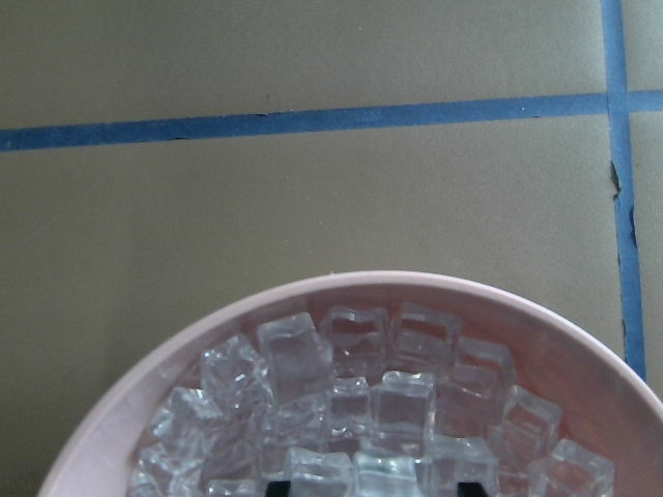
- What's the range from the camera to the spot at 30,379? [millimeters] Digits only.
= 221
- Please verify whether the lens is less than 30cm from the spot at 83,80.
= Yes
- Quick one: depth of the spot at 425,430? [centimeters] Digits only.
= 17.3
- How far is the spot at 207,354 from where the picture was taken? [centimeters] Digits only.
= 16.4
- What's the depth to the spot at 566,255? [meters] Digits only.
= 0.233
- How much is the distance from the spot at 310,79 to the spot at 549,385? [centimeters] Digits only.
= 16.6
